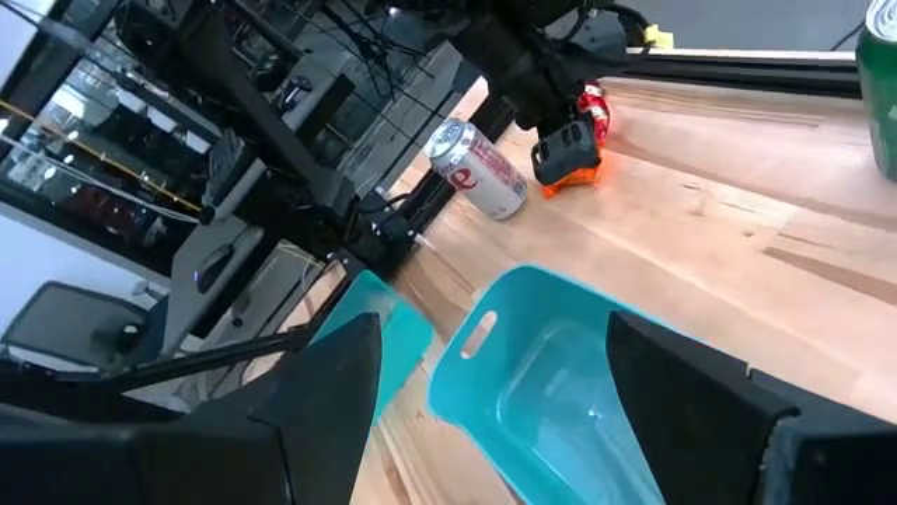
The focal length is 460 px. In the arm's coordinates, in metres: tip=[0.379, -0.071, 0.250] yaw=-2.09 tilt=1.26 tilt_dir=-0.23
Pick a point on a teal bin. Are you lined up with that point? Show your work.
Teal bin: pixel (524, 392)
Going straight down, the gripper lands: below the image
Gap right in the image ≈ -0.150 m
Gap up in the image ≈ 0.135 m
Image right, in the arm's axes = (cos(yaw), sin(yaw)) = (cos(-2.09), sin(-2.09)) = (-0.496, -0.868)
Image up, in the arm's axes = (-sin(yaw), cos(yaw)) = (0.868, -0.496)
Move = gap right · image right + gap up · image up = -0.150 · (-0.496, -0.868) + 0.135 · (0.868, -0.496) = (0.192, 0.063) m
New position = tip + move = (0.379, -0.071) + (0.192, 0.063) = (0.571, -0.008) m
Length of the move = √(0.192² + 0.063²) = 0.202 m
Lined up (within 0.02 m)? 0.202 ≥ 0.02, so no
